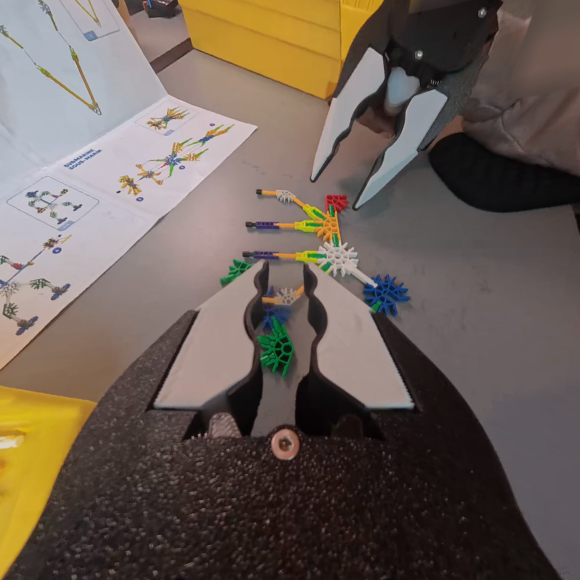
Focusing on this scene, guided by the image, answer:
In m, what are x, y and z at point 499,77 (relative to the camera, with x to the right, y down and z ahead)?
(0.200, -0.203, 0.232)

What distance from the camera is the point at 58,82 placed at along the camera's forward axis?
252 mm

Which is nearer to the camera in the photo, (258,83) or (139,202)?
(139,202)

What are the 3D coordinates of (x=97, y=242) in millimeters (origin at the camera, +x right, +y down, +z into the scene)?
(-175, -43, 221)

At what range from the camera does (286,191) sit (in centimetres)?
26.1

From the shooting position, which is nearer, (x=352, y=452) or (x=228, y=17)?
(x=352, y=452)

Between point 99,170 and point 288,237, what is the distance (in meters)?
0.222

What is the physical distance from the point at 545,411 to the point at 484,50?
0.881ft

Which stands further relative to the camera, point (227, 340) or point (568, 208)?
point (568, 208)

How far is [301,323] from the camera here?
19.6 cm

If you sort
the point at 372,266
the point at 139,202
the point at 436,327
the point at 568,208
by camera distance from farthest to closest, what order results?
the point at 568,208, the point at 139,202, the point at 372,266, the point at 436,327

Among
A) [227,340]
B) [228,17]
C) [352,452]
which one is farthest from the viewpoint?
[228,17]

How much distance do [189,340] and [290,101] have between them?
0.405 m

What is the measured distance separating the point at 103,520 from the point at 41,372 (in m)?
0.189

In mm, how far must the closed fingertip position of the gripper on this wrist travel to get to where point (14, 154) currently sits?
310

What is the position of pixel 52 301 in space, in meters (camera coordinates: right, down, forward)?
(-0.188, 0.009, 0.192)

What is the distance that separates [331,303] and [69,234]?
25.8 centimetres

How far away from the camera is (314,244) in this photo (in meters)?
0.234

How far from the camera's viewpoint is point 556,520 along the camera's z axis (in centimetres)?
14.4

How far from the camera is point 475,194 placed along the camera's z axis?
0.859 ft

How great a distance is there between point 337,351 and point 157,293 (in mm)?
176

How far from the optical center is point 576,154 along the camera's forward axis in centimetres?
24.9

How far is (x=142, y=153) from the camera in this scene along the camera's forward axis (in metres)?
0.283

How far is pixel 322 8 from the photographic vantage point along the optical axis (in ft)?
0.914

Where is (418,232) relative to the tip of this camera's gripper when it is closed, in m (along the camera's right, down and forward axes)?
(0.131, -0.045, 0.095)

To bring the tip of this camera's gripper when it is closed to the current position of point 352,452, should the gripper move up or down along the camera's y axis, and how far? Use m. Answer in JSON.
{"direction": "down", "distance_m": 0.048}

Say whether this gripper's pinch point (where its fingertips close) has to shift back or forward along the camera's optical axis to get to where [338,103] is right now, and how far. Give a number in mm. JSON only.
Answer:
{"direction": "forward", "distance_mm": 50}
